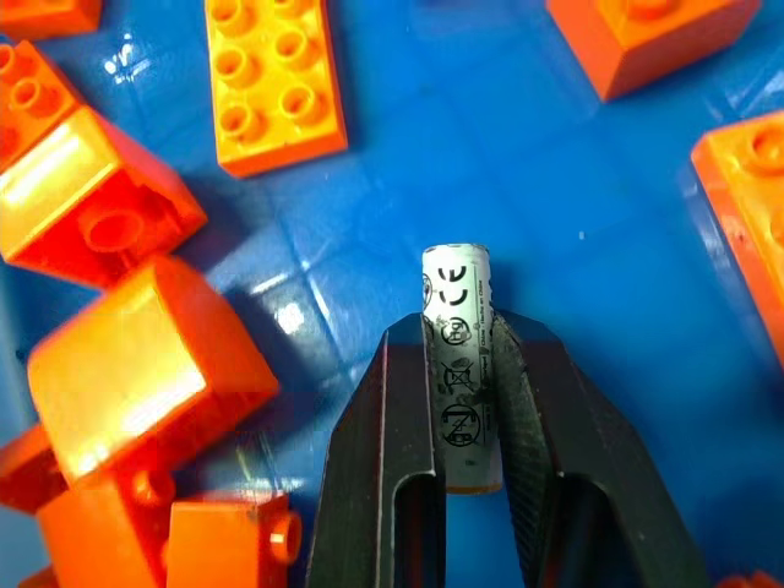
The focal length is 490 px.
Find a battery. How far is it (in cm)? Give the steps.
Position in the image: (456, 270)
Opposite edges: (455, 244), (468, 492)
Apparent size = sqrt((468 - 455)^2 + (492 - 244)^2) = 248 px
Real size: about 4.7 cm
Distance = focal length * real size / apparent size = 490 * 4.7 / 248 = 9.3 cm
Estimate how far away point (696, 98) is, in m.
0.112
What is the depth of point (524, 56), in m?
0.123
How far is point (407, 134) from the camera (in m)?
0.123
